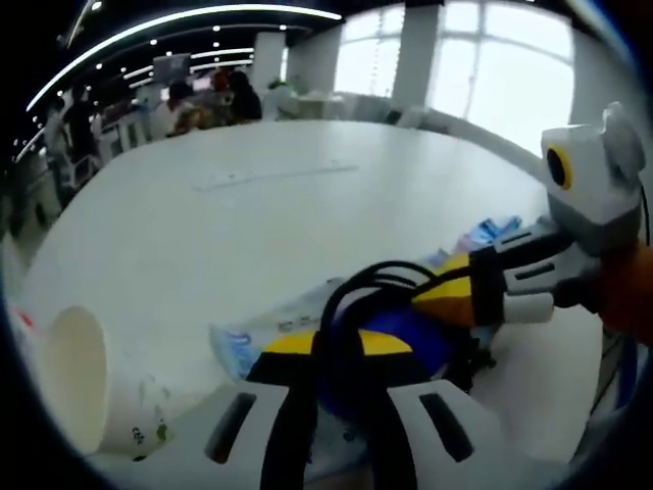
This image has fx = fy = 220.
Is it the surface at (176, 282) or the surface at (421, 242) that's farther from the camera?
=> My answer is the surface at (421, 242).
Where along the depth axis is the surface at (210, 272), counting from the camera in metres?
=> Maybe 0.170 m.
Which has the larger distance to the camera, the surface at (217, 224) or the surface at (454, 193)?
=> The surface at (454, 193), I'd say.
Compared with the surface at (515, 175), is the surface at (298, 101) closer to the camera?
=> no
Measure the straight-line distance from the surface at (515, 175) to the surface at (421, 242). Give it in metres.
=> approx 1.101 m
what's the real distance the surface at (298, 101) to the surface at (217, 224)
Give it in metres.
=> Roughly 3.165 m in a straight line.
